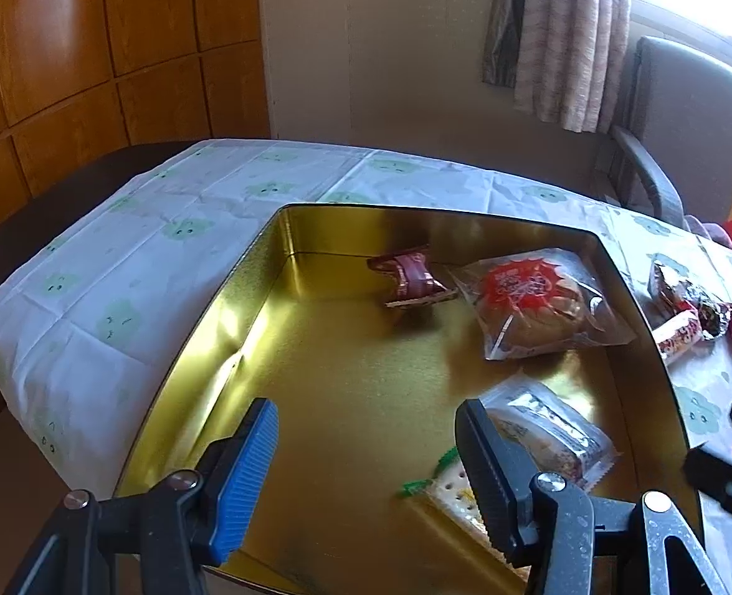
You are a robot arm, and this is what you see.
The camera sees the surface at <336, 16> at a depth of 4.0 ft.
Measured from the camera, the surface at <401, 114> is 4.6 ft away.
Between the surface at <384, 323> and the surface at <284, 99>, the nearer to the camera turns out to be the surface at <384, 323>.
